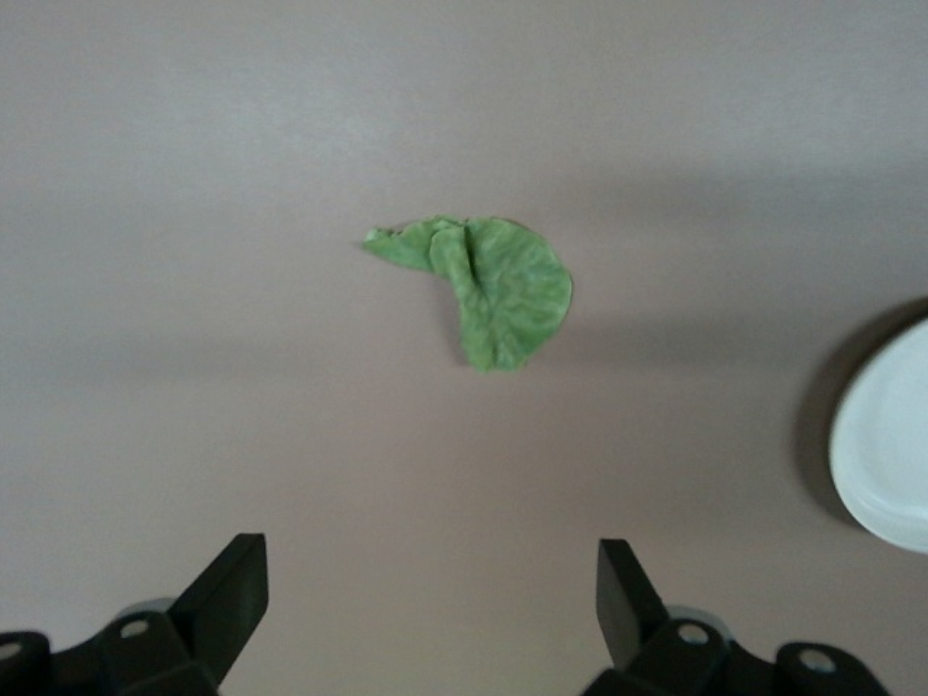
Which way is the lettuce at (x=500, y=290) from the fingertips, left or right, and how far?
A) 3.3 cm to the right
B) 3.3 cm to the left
A
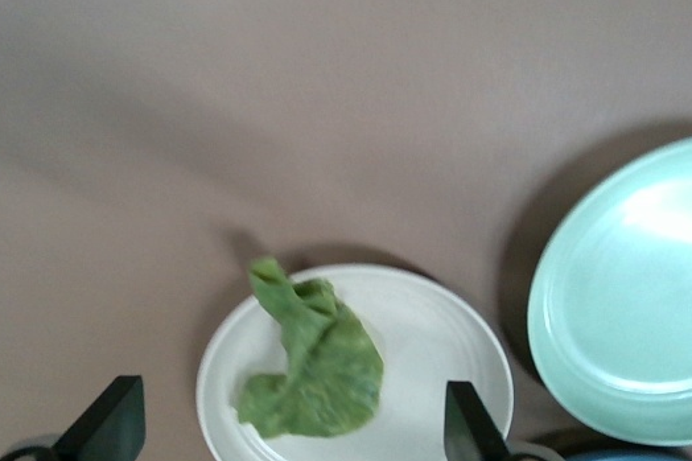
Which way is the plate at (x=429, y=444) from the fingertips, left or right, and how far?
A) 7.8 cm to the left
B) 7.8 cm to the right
B
